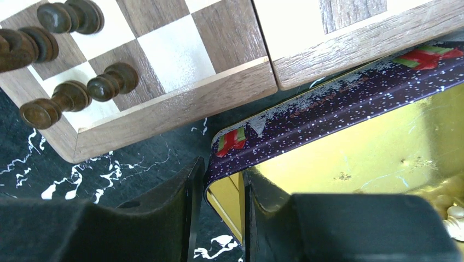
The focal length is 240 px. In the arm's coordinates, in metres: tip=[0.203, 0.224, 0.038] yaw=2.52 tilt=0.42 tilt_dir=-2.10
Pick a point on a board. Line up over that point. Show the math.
Board: pixel (189, 42)
Going straight down, the gripper lands at: (219, 161)
Offset right in the image ~ -0.013 m
Offset up in the image ~ 0.071 m
Image right, in the arm's axes = (cos(yaw), sin(yaw)) = (cos(2.52), sin(2.52)) = (-0.813, 0.582)
Image up, in the arm's axes = (-sin(yaw), cos(yaw)) = (-0.582, -0.813)
Move = offset right * image right + offset up * image up = -0.013 * (-0.813, 0.582) + 0.071 * (-0.582, -0.813) = (-0.031, -0.065) m
Goal = tip + move = (0.203, 0.224) + (-0.031, -0.065) = (0.172, 0.159) m
Distance to move = sqrt((-0.031)**2 + (-0.065)**2) = 0.072 m
Already lined up (within 0.02 m)? 0.072 >= 0.02, so no
